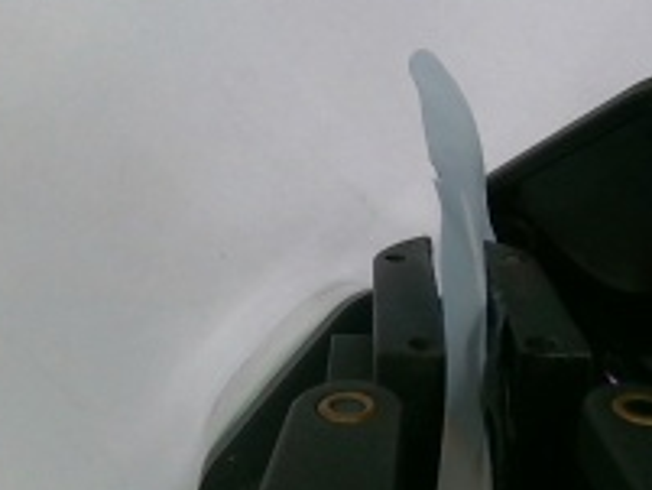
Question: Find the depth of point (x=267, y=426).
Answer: 0.134 meters

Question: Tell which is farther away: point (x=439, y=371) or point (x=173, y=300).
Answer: point (x=173, y=300)

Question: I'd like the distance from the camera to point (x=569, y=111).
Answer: 0.246 meters

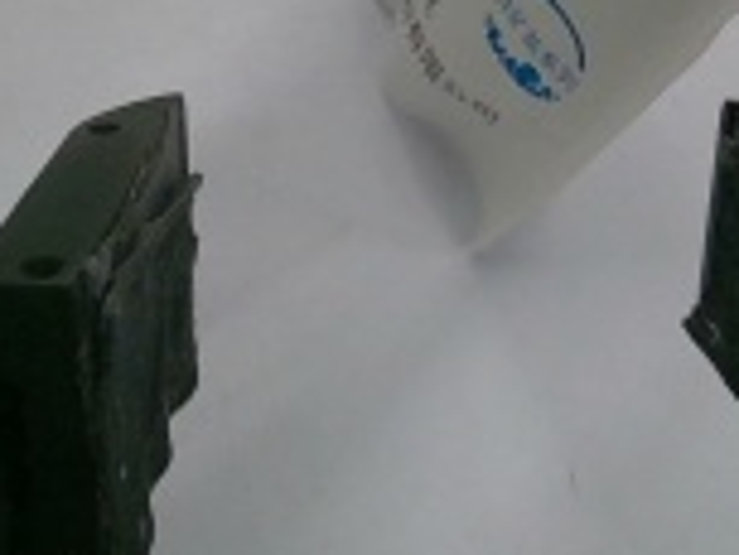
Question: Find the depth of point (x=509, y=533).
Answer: 0.162 meters

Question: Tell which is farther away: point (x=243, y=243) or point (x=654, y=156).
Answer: point (x=654, y=156)

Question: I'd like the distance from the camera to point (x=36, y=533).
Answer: 0.079 meters

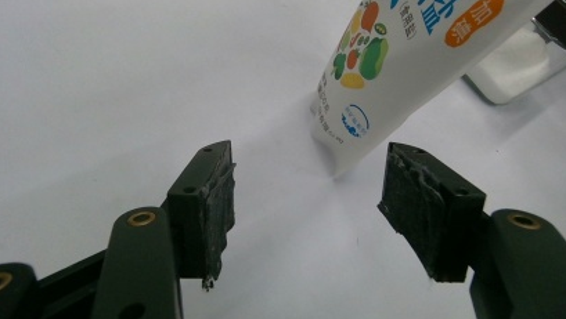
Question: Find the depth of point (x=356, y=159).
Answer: 0.174 meters

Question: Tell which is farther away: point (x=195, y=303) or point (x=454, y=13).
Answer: point (x=195, y=303)

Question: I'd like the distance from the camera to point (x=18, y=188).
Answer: 0.139 meters

